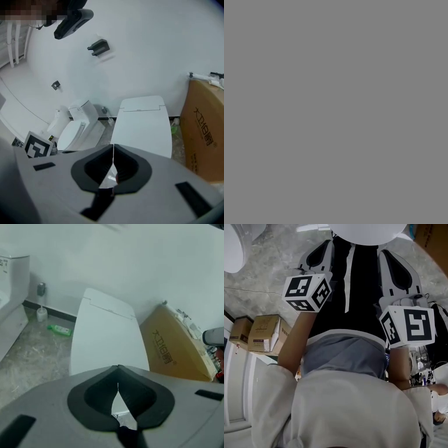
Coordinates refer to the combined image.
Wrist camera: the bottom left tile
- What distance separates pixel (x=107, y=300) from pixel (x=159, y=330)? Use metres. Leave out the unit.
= 0.556
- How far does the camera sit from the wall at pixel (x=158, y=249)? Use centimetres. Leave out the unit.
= 41.8
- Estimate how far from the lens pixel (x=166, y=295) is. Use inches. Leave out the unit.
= 28.9
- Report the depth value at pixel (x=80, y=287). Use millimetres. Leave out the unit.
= 638
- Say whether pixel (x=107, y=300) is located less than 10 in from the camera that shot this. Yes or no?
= No
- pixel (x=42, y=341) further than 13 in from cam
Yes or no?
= Yes
